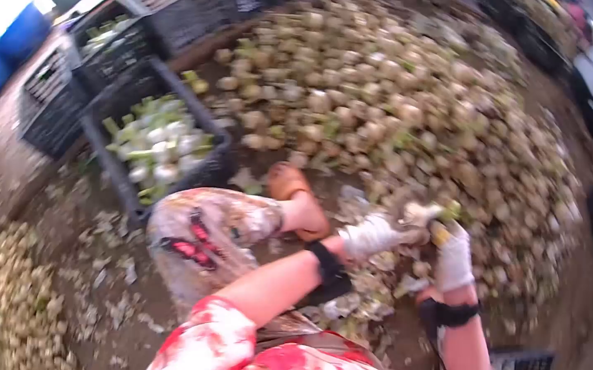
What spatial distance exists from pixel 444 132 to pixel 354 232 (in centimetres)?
47.6

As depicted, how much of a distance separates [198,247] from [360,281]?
451 mm

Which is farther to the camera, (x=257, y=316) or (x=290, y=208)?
(x=290, y=208)

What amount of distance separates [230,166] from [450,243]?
66.2 cm

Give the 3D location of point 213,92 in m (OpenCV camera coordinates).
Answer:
(-0.307, -0.360, 0.895)

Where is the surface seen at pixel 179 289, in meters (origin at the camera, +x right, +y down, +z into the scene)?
(-0.173, 0.157, 0.331)

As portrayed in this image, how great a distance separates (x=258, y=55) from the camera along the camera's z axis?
0.857 meters

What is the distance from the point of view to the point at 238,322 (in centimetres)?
25.2

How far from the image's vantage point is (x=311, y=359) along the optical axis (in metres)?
0.218

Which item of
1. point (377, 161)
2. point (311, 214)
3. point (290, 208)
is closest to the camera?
point (290, 208)

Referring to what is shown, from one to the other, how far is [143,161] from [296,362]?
2.248 ft

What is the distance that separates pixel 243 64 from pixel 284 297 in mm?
827

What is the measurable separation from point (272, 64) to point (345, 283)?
0.793 metres

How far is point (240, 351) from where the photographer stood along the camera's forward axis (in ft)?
0.711

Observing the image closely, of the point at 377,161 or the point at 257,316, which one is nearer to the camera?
the point at 257,316

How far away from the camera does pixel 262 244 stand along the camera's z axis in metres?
0.724

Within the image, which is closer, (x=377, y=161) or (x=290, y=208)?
(x=290, y=208)

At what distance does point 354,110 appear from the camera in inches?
27.87

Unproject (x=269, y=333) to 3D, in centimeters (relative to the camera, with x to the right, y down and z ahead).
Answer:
(-3.6, 23.4, 35.1)

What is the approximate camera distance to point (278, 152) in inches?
31.71

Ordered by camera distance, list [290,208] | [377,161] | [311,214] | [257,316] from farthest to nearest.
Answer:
[377,161] → [311,214] → [290,208] → [257,316]

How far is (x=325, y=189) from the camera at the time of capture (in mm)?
793

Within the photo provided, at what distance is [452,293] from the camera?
0.990 ft
